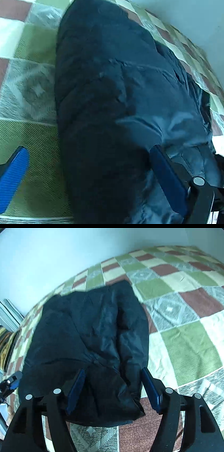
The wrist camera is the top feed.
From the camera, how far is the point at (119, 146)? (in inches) Around 4.8 inches
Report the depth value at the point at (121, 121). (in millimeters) Around 131 millimeters
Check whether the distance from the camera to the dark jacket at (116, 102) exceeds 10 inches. No
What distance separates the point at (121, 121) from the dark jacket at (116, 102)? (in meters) Around 0.018 meters
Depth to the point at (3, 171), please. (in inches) Around 2.8 inches
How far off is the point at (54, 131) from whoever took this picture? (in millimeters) Around 188 millimeters
